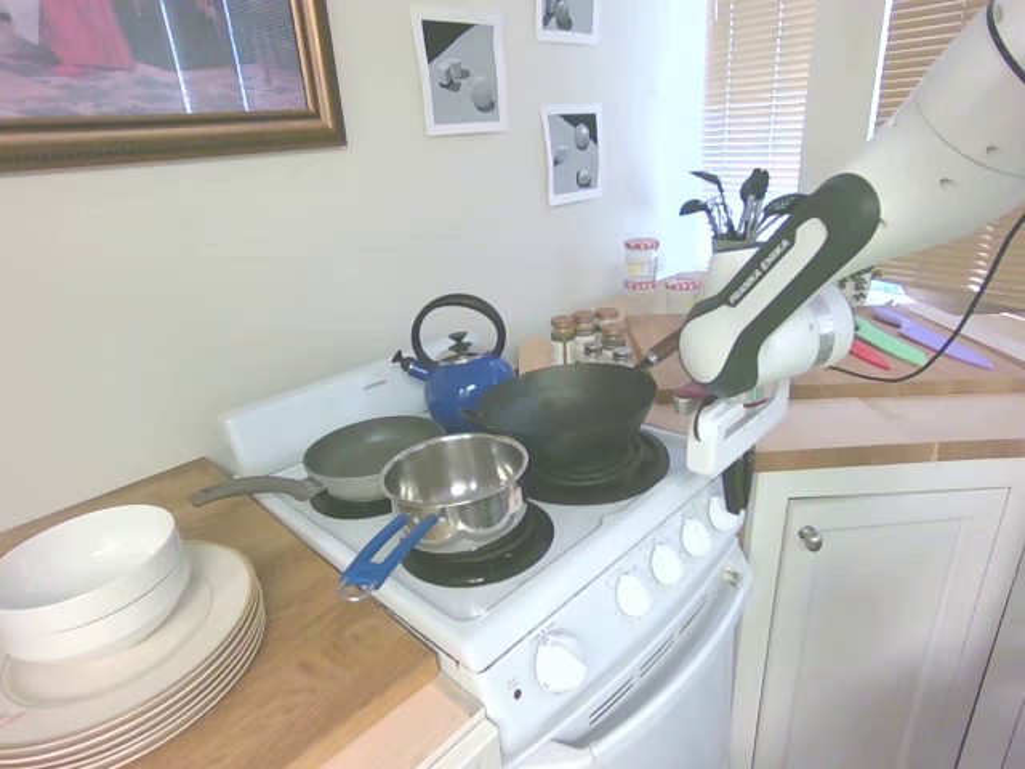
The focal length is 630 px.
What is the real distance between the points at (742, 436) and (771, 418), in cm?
7.6
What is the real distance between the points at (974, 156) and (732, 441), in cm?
40.0
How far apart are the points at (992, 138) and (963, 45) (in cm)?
6.2
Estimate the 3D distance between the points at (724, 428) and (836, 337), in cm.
16.3
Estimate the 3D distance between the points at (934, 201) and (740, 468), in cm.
42.4
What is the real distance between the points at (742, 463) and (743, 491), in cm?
4.3
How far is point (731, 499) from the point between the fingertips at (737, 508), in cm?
2.2
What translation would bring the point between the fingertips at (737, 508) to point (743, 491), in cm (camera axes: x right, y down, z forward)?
0.0, -2.7, -2.4
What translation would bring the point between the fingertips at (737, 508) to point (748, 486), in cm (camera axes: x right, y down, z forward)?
0.9, -3.2, -1.6
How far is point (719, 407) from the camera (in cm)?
73.2
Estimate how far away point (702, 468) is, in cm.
72.9
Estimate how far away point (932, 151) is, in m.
0.43
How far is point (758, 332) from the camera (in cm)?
55.7
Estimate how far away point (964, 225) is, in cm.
45.2
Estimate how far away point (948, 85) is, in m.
0.41
